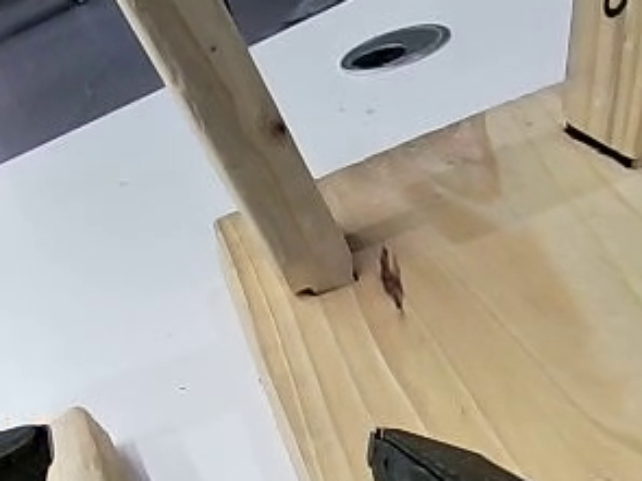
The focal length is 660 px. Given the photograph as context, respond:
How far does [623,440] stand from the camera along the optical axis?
11.8 cm

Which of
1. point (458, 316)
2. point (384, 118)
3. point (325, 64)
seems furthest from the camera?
point (325, 64)

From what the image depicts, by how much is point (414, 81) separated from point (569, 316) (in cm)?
23.0

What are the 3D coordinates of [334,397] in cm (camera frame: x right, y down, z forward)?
(0.3, 3.4, 14.2)

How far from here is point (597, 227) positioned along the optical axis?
0.173m

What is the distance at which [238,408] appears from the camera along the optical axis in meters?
0.183

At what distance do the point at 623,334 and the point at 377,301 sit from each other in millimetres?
53

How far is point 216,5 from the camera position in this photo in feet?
0.500

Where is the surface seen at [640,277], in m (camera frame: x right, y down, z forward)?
(0.067, 0.009, 0.154)

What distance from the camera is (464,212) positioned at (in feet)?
0.634

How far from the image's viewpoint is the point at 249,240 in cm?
21.2

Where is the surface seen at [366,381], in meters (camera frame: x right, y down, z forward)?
(0.010, 0.031, 0.143)

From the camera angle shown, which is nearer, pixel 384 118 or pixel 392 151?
pixel 392 151

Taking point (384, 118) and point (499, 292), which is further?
point (384, 118)

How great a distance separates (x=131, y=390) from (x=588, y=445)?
0.448 feet

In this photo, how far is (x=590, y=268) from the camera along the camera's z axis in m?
0.160

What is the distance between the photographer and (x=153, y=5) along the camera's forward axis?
0.483 feet

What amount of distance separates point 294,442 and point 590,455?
0.055 metres

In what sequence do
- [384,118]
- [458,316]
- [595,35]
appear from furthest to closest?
[384,118], [595,35], [458,316]

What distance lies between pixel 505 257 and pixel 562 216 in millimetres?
20

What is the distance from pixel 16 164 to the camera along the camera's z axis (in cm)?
43.1
